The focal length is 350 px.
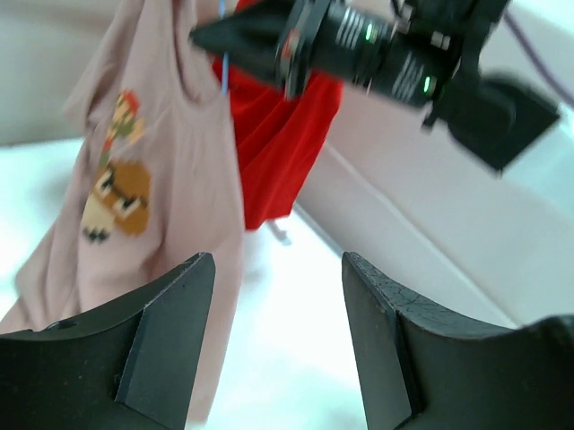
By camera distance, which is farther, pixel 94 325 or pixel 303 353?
pixel 303 353

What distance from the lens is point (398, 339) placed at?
7.3cm

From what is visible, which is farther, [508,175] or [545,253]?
[545,253]

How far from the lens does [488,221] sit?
2.022 ft

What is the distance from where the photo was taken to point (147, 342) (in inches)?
3.20

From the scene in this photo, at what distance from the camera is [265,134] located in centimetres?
52.1

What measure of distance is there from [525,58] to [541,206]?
0.754 ft

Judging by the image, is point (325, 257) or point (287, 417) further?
point (325, 257)

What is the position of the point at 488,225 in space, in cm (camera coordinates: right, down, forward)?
(35.3, 0.9, 61.8)

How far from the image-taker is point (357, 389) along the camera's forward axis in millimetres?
559

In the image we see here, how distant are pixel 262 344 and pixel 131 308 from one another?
485mm

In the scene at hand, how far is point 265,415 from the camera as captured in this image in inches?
18.52

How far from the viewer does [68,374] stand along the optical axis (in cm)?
5.4

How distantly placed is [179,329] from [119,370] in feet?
0.118

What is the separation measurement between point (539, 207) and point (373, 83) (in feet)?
1.449

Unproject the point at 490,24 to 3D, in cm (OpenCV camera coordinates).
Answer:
(13.9, -13.6, 24.1)

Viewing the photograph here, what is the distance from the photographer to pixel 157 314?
8.7 cm

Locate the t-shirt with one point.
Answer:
(153,179)
